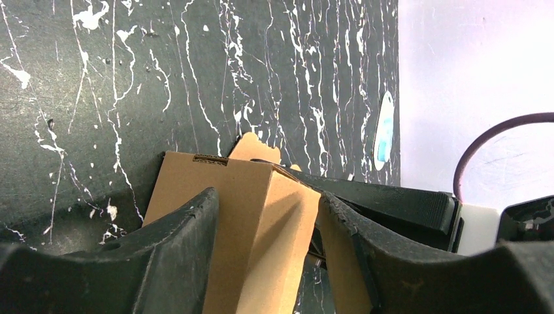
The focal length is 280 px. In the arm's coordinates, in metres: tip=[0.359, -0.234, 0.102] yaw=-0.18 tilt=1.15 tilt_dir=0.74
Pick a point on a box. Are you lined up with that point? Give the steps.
Box: at (242, 216)
Where the gripper would land, going straight down: (267, 193)
Error right in the picture ≈ -0.017 m
Error up in the picture ≈ -0.008 m
Picture right, in the arm's axes = (cos(yaw), sin(yaw)) = (cos(-0.18), sin(-0.18)) = (0.984, -0.179)
Picture up, in the arm's axes = (-sin(yaw), cos(yaw)) = (0.179, 0.984)
Move = error right * picture right + error up * picture up = -0.017 * (0.984, -0.179) + (-0.008) * (0.179, 0.984) = (-0.018, -0.005) m
Goal = tip + move = (0.359, -0.234) + (-0.018, -0.005) = (0.341, -0.239) m
Length of the move = sqrt((-0.018)^2 + (-0.005)^2) = 0.019 m
Lined up (within 0.02 m)? 0.019 < 0.02, so yes
